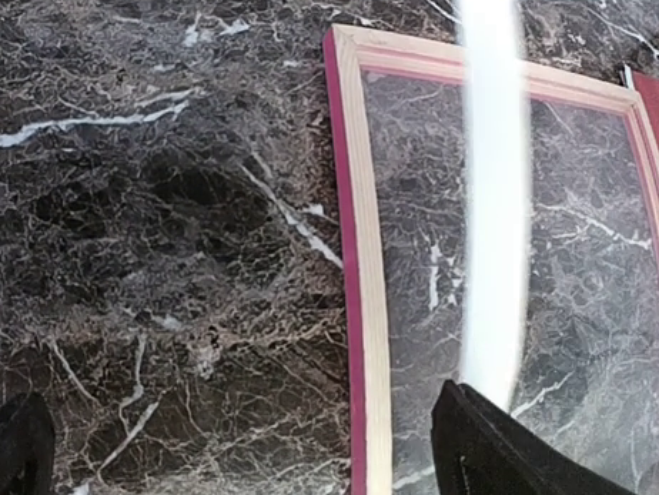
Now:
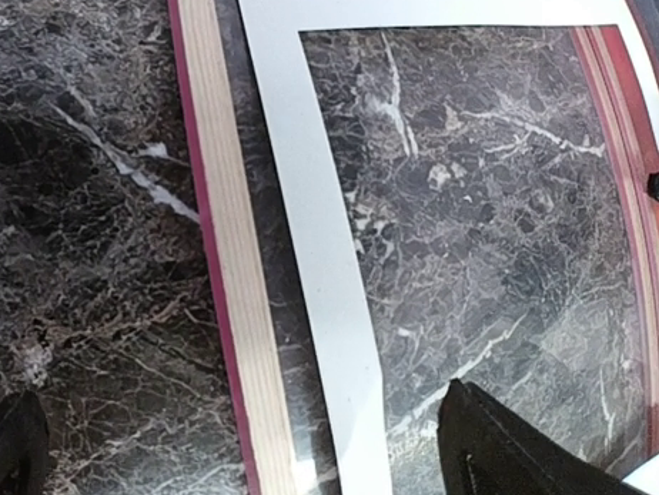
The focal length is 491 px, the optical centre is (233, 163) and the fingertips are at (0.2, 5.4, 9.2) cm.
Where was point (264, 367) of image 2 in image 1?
[381, 379]
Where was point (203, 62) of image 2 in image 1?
[358, 147]
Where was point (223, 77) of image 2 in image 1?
[369, 160]
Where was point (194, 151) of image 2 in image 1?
[345, 213]
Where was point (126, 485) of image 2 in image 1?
[258, 467]
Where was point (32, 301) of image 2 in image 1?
[210, 312]
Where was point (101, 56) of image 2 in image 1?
[278, 132]
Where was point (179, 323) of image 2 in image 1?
[319, 341]
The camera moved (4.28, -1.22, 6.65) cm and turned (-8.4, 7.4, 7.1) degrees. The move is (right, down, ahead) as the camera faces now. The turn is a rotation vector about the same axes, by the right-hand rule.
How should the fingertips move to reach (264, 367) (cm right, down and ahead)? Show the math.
Match in image 1: (381, 379)
Lens distortion: too large to triangulate
Depth by eye ~ 17.5 cm
Right of the camera ~ 1.2 cm
Down from the camera ~ 7.8 cm
Offset = (right, down, depth) - fingertips = (1.2, 7.8, 17.5) - (0.2, 5.4, 9.2) = (1.0, 2.4, 8.3) cm
Between the fingers? no
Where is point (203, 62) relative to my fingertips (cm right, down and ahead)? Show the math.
Match in image 1: (358, 147)
Lens distortion: small
Corrected for the turn = (358, 147) rotated by (8.4, -7.4, -7.1) degrees = (287, 64)
Disparity in x = 287 - 203 = 84 px
Pixels from centre = 287 - 233 = 54 px
Depth = (focal length * move right - pixels from centre * move ahead) / disparity = (491 * 4.28 - 54 * 6.65) / 84 = (2101.48 - 359.1) / 84 = 1742.38 / 84 = 20.7 cm
Right of the camera = (x - centre x) * depth / focal length = (203 - 233) * 20.7 / 491 = -1.3 cm
Down from the camera = (y - centre y) * depth / focal length = (62 - 163) * 20.7 / 491 = -4.3 cm
Offset = (right, down, depth) - fingertips = (-1.3, -4.3, 20.7) - (0.2, 5.4, 9.2) = (-1.5, -9.7, 11.5) cm
Between the fingers? no
